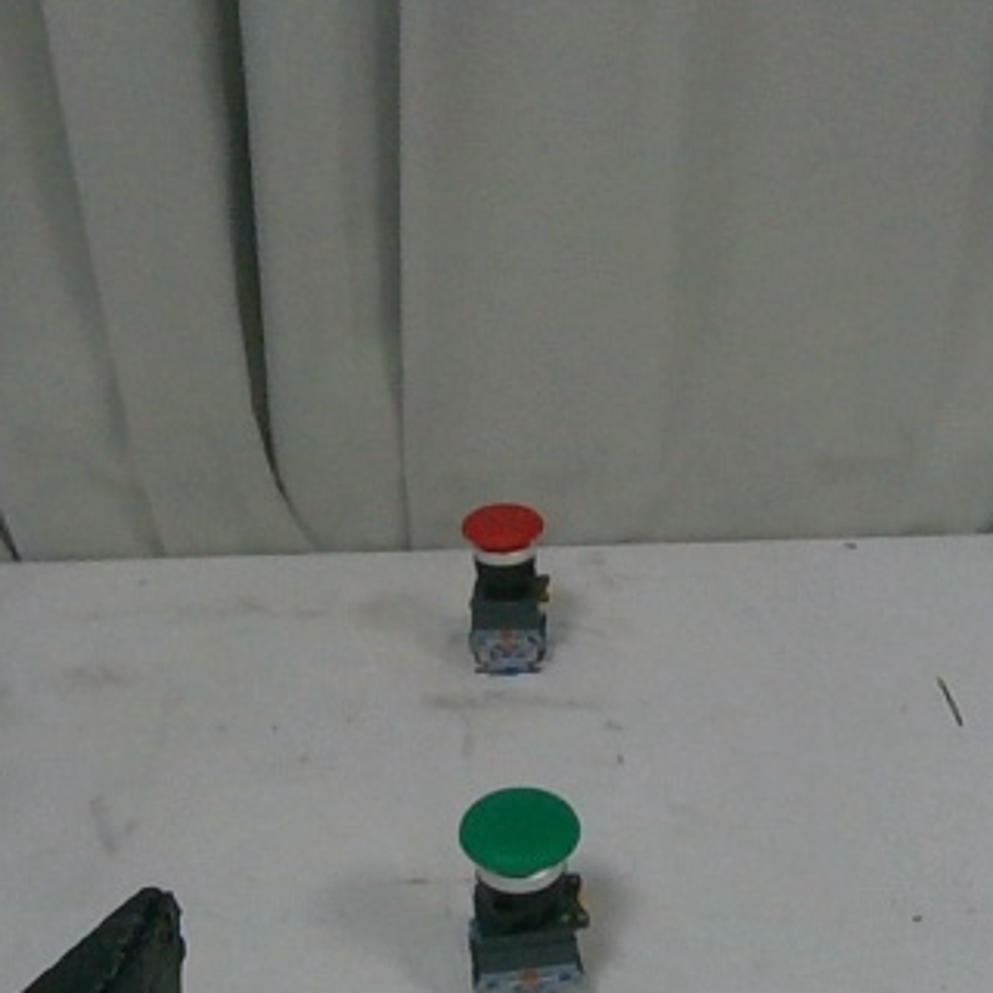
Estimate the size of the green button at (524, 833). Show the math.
Actual span ≈ 3.8 cm
Endpoints: (460, 833), (578, 833)
Span in pixels = 578 − 460 = 118 px
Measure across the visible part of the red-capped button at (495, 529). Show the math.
Actual span ≈ 3.6 cm
Endpoints: (463, 529), (541, 529)
Span in pixels = 541 − 463 = 78 px
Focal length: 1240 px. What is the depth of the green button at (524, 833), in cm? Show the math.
Distance = focal length × actual span ÷ span in pixels = 1240 × 3.8 ÷ 118 = 39.9 cm
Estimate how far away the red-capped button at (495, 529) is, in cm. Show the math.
Distance = focal length × actual span ÷ span in pixels = 1240 × 3.6 ÷ 78 = 57.2 cm
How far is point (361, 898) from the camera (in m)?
0.48
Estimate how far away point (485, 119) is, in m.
0.56
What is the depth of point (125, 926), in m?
0.09
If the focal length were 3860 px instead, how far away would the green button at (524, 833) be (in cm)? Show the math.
Distance = focal length × actual span ÷ span in pixels = 3860 × 3.8 ÷ 118 = 124.3 cm
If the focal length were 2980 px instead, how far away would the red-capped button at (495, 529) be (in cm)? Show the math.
Distance = focal length × actual span ÷ span in pixels = 2980 × 3.6 ÷ 78 = 137.5 cm
